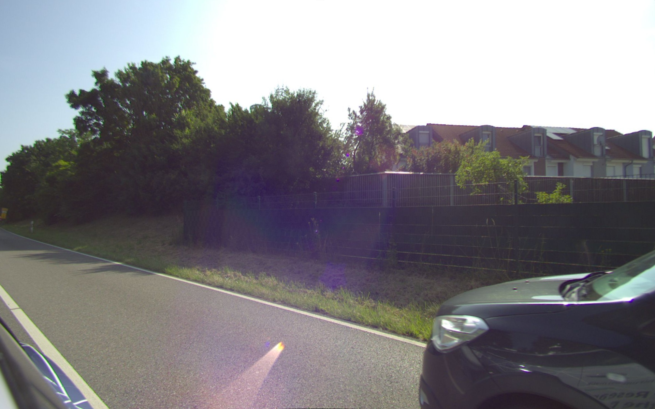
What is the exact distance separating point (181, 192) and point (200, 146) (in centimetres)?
293

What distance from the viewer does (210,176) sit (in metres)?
19.1

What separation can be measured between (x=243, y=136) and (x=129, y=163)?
9.31 metres

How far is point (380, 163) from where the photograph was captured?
2353 centimetres

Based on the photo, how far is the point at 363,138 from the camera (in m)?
20.0

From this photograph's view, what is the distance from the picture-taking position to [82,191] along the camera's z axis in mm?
30984

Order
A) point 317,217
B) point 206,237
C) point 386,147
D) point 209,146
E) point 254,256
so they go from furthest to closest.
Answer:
point 386,147, point 209,146, point 206,237, point 254,256, point 317,217

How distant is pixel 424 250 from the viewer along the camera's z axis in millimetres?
7250

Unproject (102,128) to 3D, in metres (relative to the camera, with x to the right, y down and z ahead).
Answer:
(-17.40, -5.73, 26.88)

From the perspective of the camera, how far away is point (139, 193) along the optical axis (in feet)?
73.8

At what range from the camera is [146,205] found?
2229cm

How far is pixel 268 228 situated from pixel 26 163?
6018cm

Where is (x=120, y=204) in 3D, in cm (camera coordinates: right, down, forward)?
(-1627, 10, 2750)

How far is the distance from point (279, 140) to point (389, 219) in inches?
436

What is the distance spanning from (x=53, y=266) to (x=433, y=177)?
51.6 ft

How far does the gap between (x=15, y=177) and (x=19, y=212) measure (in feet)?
52.9

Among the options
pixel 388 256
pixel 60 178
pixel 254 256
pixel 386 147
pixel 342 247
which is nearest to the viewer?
pixel 388 256

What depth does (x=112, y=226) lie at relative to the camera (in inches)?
1008

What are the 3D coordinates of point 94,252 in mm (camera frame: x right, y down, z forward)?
(-9151, 1929, 13650)

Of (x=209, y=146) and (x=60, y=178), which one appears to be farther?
(x=60, y=178)

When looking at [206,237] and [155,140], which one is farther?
[155,140]

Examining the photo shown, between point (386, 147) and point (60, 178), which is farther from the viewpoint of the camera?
point (60, 178)

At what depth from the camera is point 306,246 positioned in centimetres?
951
